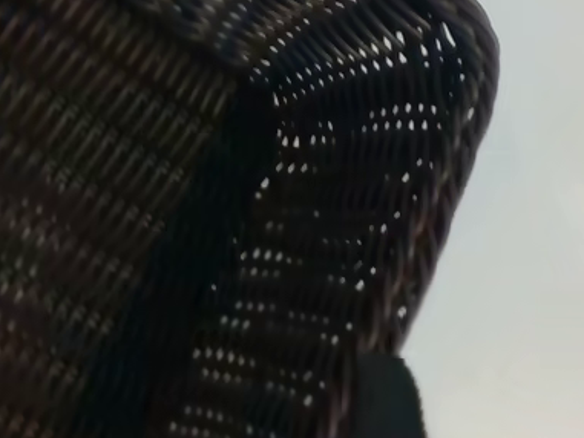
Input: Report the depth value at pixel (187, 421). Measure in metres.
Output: Maybe 0.226 metres.
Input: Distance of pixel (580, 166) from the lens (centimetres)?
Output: 33.1 centimetres from the camera.
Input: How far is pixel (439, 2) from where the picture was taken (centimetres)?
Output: Close to 18.9 centimetres.
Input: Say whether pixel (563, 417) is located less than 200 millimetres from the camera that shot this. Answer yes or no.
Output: No.
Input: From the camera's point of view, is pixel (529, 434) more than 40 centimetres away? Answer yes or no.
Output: No.
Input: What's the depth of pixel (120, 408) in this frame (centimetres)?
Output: I'd say 23.6 centimetres.
